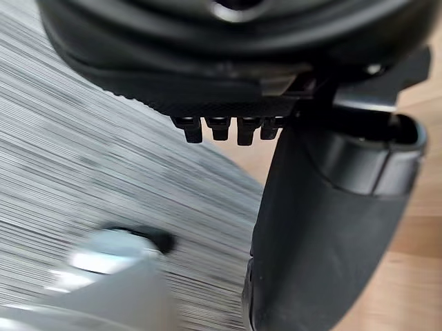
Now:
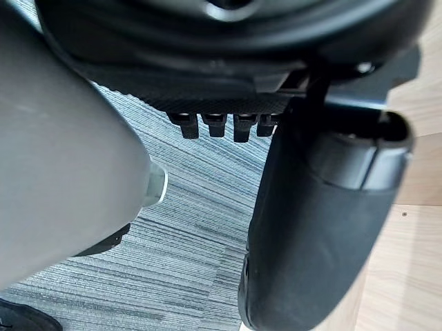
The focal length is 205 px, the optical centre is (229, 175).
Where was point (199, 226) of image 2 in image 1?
[209, 275]
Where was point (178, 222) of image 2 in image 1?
[191, 272]
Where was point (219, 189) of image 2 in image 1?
[226, 241]
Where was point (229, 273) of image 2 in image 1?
[234, 316]
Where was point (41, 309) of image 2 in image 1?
out of view
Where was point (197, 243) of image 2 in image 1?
[206, 290]
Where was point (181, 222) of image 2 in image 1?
[194, 272]
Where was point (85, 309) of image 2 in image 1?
out of view
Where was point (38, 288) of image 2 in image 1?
out of view
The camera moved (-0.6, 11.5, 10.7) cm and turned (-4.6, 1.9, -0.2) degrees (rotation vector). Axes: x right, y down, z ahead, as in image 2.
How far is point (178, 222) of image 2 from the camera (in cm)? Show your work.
Same point in image 1: (191, 272)
Lens distortion: small
Corrected for the turn = (191, 272) rotated by (4.6, -1.9, 0.2) degrees = (185, 253)
Shift in y = 253 - 222 = 31 px
Pixels from centre = 253 - 175 = 78 px
Depth = (focal length * move down - pixels from centre * move ahead) / shift = (205 * 11.5 - 78 * 10.7) / 31 = (2357.5 - 834.6) / 31 = 1522.9 / 31 = 49.1 cm
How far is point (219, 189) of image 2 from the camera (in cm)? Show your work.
Same point in image 1: (226, 241)
Lens distortion: small
Corrected for the turn = (226, 241) rotated by (4.6, -1.9, 0.2) degrees = (219, 223)
Shift in y = 223 - 189 = 34 px
Pixels from centre = 223 - 175 = 48 px
Depth = (focal length * move down - pixels from centre * move ahead) / shift = (205 * 11.5 - 48 * 10.7) / 34 = (2357.5 - 513.6) / 34 = 1843.9 / 34 = 54.2 cm
